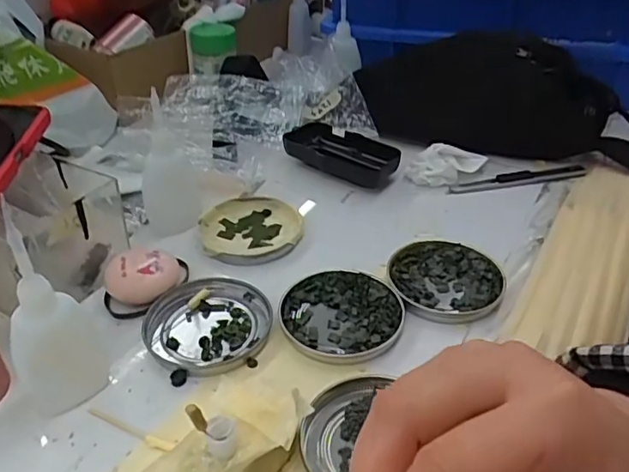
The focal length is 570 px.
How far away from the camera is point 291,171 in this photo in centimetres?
53.0

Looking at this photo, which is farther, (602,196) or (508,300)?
(602,196)

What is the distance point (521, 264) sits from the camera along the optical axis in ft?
1.376

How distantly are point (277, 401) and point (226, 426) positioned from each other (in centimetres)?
3.3

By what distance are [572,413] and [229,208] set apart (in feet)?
1.145

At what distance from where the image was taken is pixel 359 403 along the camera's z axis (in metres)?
0.316

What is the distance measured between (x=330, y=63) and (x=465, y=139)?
17.3 centimetres

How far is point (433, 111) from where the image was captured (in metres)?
0.646

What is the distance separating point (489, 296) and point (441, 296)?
32 millimetres

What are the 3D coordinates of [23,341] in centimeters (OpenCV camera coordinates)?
(-14.8, 5.4, 29.1)

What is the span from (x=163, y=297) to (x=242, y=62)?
33.8 cm

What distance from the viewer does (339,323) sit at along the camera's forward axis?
370 mm

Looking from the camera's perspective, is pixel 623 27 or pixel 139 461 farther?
pixel 623 27

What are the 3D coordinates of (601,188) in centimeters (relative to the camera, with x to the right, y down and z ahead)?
(26.0, -4.3, 51.5)

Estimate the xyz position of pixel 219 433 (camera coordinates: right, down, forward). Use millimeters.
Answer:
(-42, 88, 253)

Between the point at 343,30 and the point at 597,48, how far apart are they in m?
0.271

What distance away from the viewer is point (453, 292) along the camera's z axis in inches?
15.53

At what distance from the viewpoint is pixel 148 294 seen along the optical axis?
377 millimetres

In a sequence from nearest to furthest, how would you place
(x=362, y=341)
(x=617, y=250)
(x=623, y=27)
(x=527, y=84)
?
(x=362, y=341)
(x=617, y=250)
(x=527, y=84)
(x=623, y=27)

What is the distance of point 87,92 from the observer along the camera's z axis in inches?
21.09

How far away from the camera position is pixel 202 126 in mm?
561

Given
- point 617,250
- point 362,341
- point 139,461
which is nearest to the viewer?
point 139,461

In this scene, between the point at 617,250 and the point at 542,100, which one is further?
the point at 542,100
